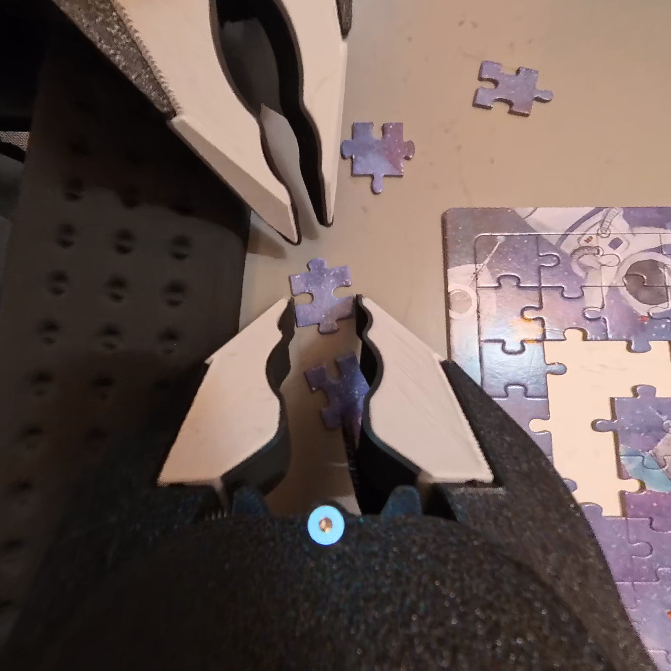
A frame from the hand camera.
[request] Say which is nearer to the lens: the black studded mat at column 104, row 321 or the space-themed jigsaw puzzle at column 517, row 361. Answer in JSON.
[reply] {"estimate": "black studded mat"}
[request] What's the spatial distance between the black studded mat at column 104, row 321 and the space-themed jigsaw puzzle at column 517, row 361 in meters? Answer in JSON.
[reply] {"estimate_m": 0.192}
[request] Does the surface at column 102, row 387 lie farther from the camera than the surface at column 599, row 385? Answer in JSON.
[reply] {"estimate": false}
